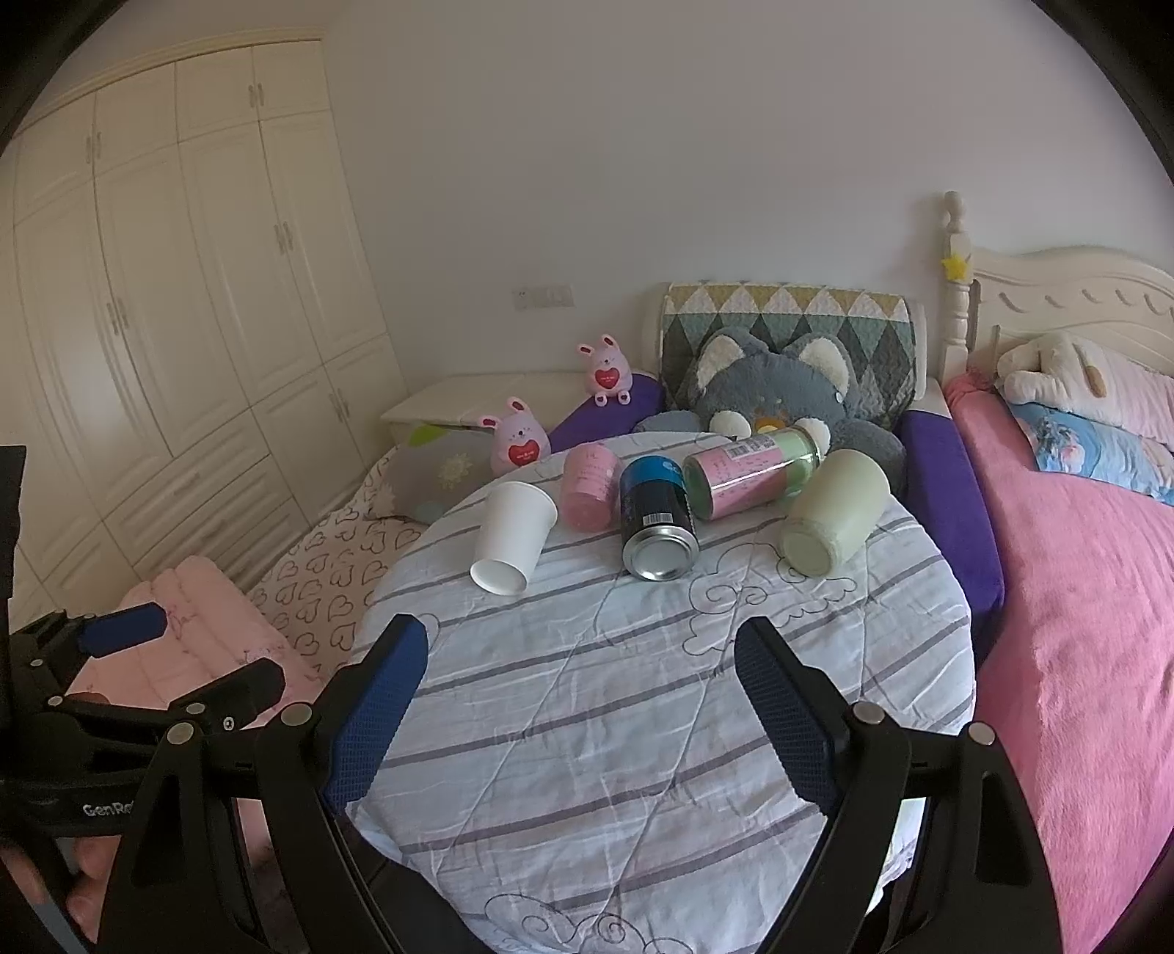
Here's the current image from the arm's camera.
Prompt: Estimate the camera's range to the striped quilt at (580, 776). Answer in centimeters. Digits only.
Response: 25.1

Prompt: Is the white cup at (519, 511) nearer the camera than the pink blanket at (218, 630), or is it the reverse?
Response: white cup

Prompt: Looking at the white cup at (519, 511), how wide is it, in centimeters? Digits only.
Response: 5.8

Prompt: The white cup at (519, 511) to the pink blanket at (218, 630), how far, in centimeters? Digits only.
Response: 87.0

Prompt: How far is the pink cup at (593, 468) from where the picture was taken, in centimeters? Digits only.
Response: 45.2

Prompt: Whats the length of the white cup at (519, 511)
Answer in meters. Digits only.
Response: 0.104

